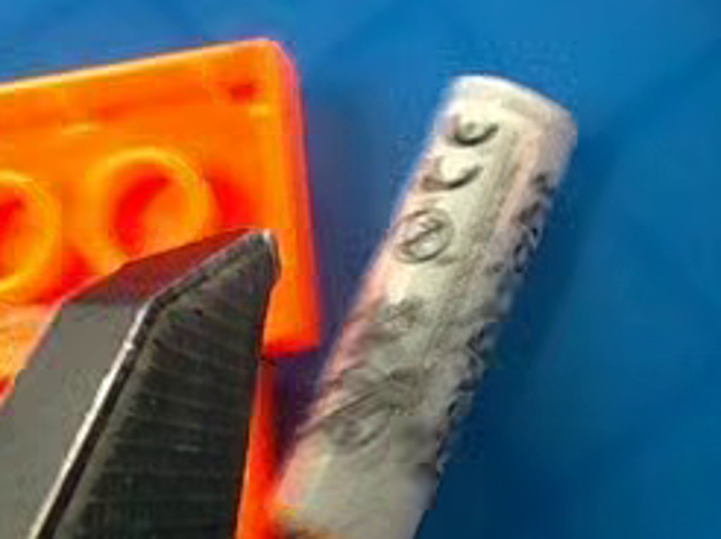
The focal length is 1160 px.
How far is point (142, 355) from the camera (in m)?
0.07
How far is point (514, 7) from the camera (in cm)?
12.9
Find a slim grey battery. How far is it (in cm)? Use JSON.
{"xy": [408, 358], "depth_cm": 10.6}
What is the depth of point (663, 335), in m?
0.12
